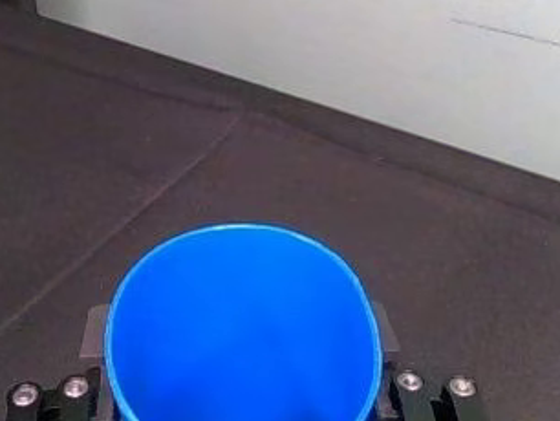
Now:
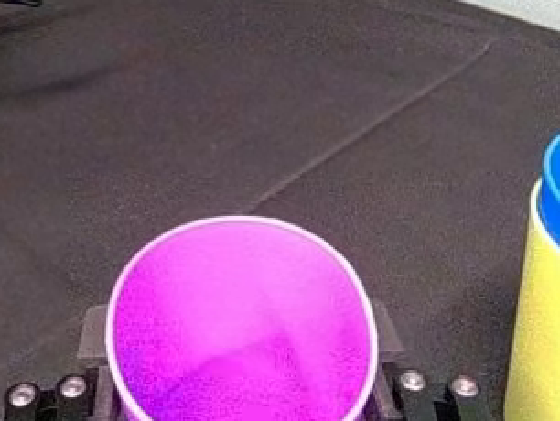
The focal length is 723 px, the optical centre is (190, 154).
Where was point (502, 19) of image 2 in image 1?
[251, 90]
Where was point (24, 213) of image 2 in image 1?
out of view
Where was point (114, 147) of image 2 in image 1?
out of view
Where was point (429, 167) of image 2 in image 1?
hidden
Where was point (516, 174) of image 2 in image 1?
hidden
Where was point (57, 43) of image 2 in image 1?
out of view
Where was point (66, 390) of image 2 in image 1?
on the gripper
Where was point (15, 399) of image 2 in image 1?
on the gripper
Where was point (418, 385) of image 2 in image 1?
on the gripper
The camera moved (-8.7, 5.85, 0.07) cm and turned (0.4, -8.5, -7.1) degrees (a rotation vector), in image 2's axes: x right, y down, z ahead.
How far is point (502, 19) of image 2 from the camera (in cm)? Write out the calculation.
Same point in image 1: (251, 90)
Lens distortion: small
With the camera's turn undone = (251, 90) rotated by (-0.4, 8.5, 7.1) degrees = (368, 109)
Parallax in x = 368 - 502 = -134 px
Pixels from centre = 368 - 190 = 178 px
Depth = (focal length * move right - pixels from centre * move ahead) / parallax = (723 * (-8.7) - 178 * 0.07) / (-134) = (-6290.1 - 12.46) / (-134) = -6302.56 / (-134) = 47.0 cm
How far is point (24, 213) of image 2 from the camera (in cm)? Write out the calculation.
Same point in image 1: out of view, so can't triangulate
Depth by eye ≈ 31.9 cm
